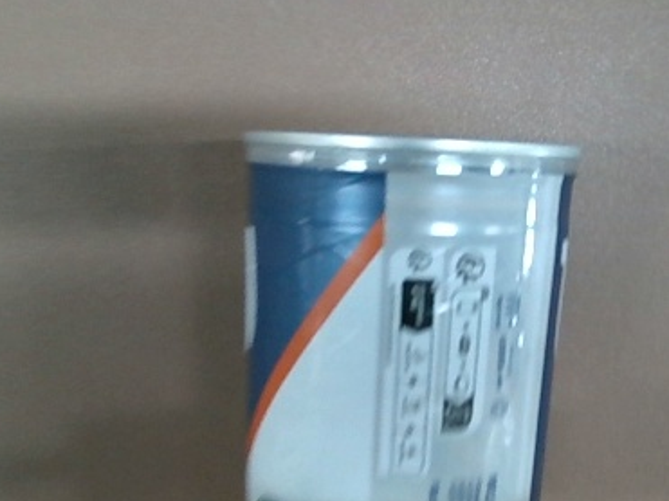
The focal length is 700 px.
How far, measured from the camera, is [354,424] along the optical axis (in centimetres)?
13.8

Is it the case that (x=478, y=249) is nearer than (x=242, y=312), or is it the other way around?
(x=478, y=249)

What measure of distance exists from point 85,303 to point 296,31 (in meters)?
0.10

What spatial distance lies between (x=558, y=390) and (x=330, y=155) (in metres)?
0.12

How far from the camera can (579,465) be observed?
0.706 feet

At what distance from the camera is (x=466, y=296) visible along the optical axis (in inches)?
5.52

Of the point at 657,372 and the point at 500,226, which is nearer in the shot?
the point at 500,226

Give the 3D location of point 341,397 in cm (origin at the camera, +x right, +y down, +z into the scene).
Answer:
(0.2, 2.9, 13.8)

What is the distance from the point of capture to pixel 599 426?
8.38 inches

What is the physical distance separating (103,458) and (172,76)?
0.12 meters

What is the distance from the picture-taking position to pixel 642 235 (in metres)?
0.20

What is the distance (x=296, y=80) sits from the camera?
7.90 inches

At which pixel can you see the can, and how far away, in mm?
(403,415), 139 mm

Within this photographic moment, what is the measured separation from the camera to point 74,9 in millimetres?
200

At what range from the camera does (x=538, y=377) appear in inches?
6.21

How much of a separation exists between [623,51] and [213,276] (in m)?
0.13

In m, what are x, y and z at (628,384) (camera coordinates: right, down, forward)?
(0.092, 0.042, 0.211)

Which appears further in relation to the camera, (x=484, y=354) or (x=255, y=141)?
(x=255, y=141)
